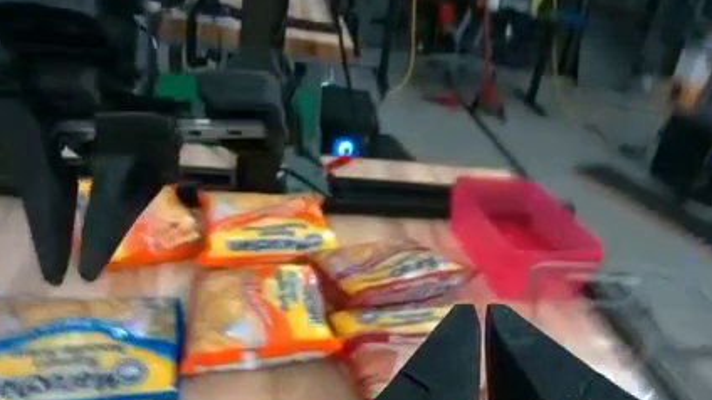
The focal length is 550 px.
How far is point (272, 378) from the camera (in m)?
0.431
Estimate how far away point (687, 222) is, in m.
3.236
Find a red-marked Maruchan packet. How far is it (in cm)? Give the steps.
Location: (378, 274)
Endpoints: (323, 278), (465, 267)
Size in pixels = √((465 - 323)² + (278 - 267)²) = 142 px
True size ≈ 14.0 cm
Depth = focal length × true size / size in pixels = 550 × 14.0 / 142 = 54.2 cm
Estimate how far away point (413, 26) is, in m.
4.206
